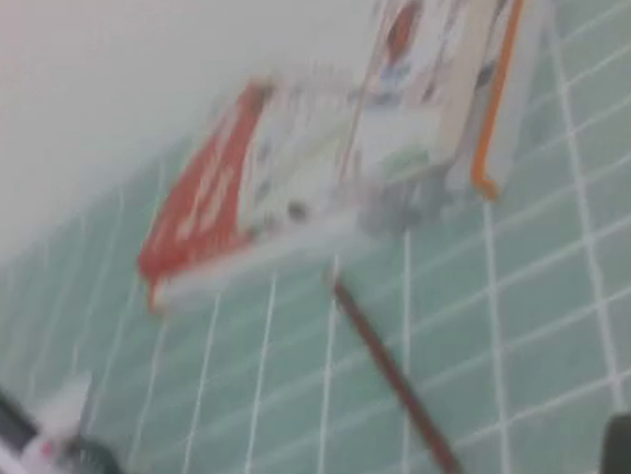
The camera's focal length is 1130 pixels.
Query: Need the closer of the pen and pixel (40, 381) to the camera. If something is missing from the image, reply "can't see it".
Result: the pen
